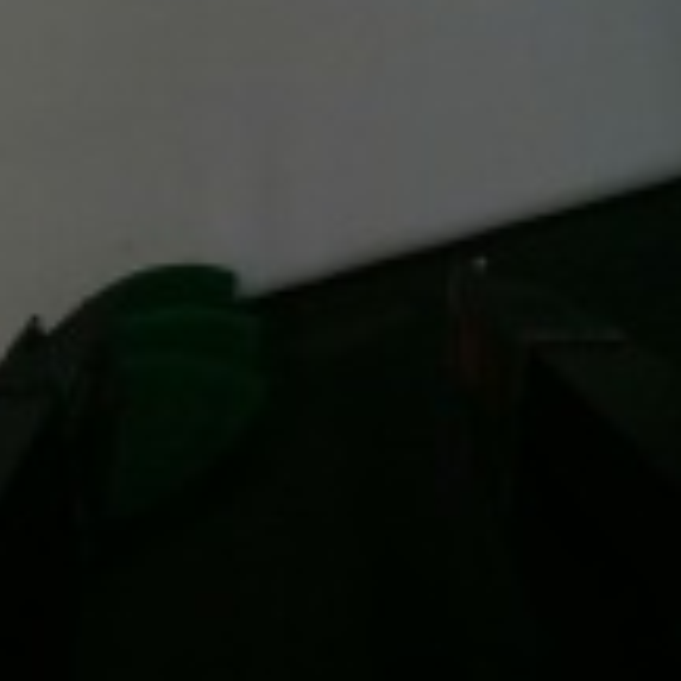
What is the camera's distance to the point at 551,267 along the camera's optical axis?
0.20 metres

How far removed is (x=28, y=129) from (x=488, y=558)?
119 mm

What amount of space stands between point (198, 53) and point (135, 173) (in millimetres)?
24

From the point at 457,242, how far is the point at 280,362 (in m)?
0.04

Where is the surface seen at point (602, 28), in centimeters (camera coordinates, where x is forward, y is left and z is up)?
(20.2, -5.2, 4.7)

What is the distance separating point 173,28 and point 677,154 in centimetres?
10.6

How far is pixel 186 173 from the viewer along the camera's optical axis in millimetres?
209

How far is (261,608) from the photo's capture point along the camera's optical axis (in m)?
0.20

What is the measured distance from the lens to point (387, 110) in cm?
20.5

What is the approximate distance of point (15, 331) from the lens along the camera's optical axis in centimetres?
21.1

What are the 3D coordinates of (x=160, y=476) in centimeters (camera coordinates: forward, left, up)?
(19.4, 3.5, -2.0)

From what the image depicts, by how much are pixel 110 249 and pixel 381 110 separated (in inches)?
2.43

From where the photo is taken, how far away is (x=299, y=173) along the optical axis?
0.21m

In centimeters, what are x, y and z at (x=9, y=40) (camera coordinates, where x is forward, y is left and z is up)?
(21.5, 7.5, 5.1)

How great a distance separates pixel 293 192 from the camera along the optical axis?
20.6cm

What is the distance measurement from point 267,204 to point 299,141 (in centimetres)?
1.2

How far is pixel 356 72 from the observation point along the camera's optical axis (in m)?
0.21

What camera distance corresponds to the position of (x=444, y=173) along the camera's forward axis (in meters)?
0.20
